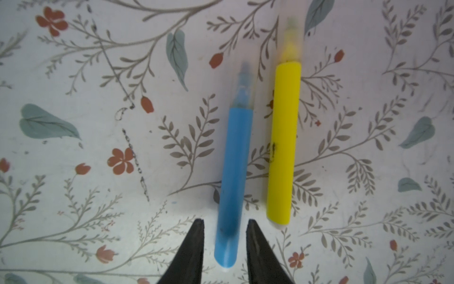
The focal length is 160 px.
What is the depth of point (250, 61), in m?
0.10
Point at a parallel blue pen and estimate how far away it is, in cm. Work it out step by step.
Position in the image: (245, 62)
Edge pixels: (225, 154), (247, 156)
Size in pixels = sqrt((247 - 225)^2 + (156 - 154)^2) = 22 px
Actual size ≈ 1.4 cm
Distance = focal length * actual size / size in pixels = 160 * 1.4 / 22 = 10.2 cm
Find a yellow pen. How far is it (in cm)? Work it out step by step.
Position in the image: (287, 82)
Edge pixels: (273, 111), (297, 112)
Size in pixels = sqrt((297 - 273)^2 + (112 - 111)^2) = 24 px
Actual size ≈ 1.4 cm
Distance = focal length * actual size / size in pixels = 160 * 1.4 / 24 = 9.3 cm
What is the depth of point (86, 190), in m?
0.10
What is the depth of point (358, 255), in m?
0.13
